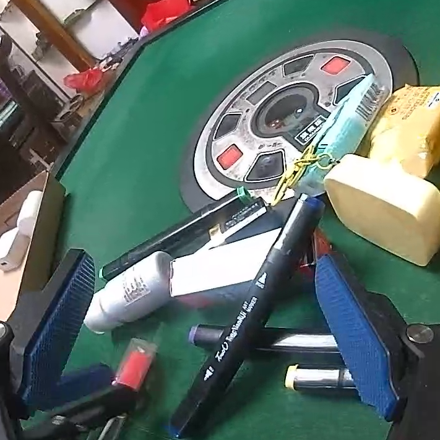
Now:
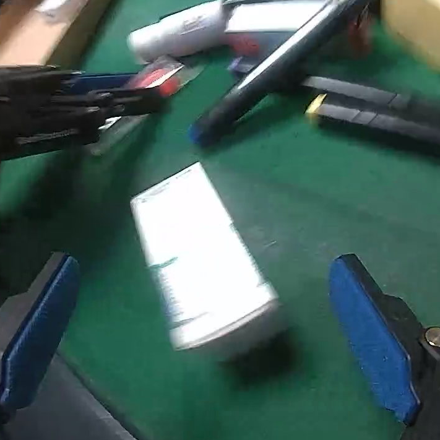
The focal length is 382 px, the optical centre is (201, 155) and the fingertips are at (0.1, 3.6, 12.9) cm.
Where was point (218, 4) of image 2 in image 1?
[155, 259]
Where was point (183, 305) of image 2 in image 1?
out of view
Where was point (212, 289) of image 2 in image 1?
out of view
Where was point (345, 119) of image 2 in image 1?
[328, 387]
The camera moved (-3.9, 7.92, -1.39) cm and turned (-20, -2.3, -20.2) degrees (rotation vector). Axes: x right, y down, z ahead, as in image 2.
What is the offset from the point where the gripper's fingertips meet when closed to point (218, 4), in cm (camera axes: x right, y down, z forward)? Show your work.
Match in image 1: (155, 259)
Lens distortion: too large to triangulate
Depth by eye ~ 26.1 cm
Right of the camera ~ 1.2 cm
Down from the camera ~ -10.9 cm
From the fingertips = (right, down, depth) - fingertips = (1.2, -10.9, 26.1) - (0.1, 3.6, 12.9) = (1.1, -14.5, 13.2) cm
Between the fingers? no
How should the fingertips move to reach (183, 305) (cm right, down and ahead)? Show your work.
Match in image 1: out of view, so can't triangulate
Depth by eye ~ 12.4 cm
Right of the camera ~ -0.6 cm
Down from the camera ~ 5.2 cm
From the fingertips = (right, down, depth) - fingertips = (-0.6, 5.2, 12.4) - (0.1, 3.6, 12.9) = (-0.7, 1.6, -0.5) cm
Between the fingers? maybe
